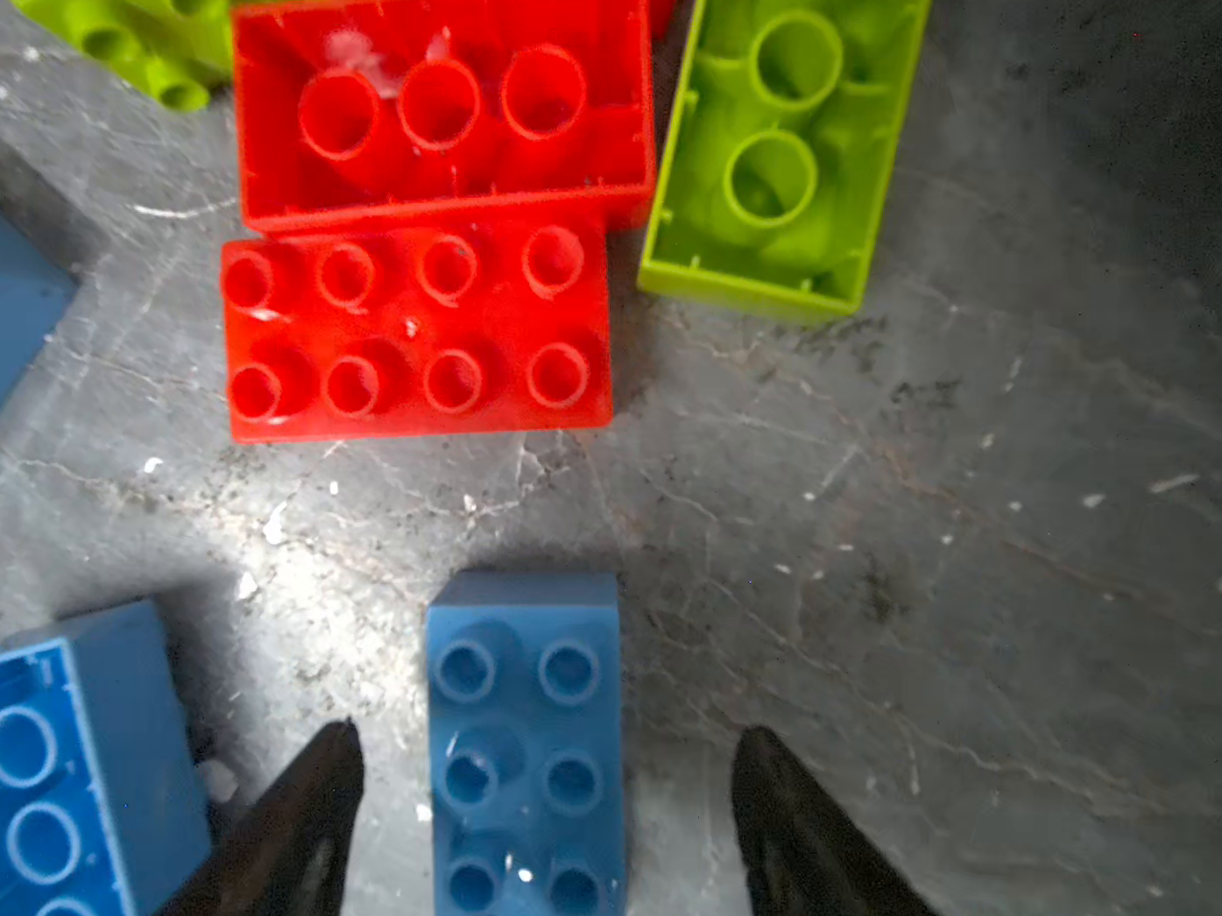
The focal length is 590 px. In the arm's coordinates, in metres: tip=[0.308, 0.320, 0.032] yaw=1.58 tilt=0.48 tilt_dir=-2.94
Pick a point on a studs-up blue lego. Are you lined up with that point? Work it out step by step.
Studs-up blue lego: at (524, 637)
Where the gripper would land: (544, 751)
Error right in the image: about -0.002 m
Error up in the image: about 0.019 m
Image right, in the arm's axes = (cos(yaw), sin(yaw)) = (cos(1.58), sin(1.58)) = (-0.009, 1.000)
Image up, in the arm's axes = (-sin(yaw), cos(yaw)) = (-1.000, -0.009)
Move = error right * image right + error up * image up = -0.002 * (-0.009, 1.000) + 0.019 * (-1.000, -0.009) = (-0.019, -0.002) m
Target = tip + move = (0.308, 0.320) + (-0.019, -0.002) = (0.289, 0.318) m
Distance to move = sqrt((-0.019)^2 + (-0.002)^2) = 0.019 m
Lined up (within 0.02 m)? 0.019 < 0.02, so yes
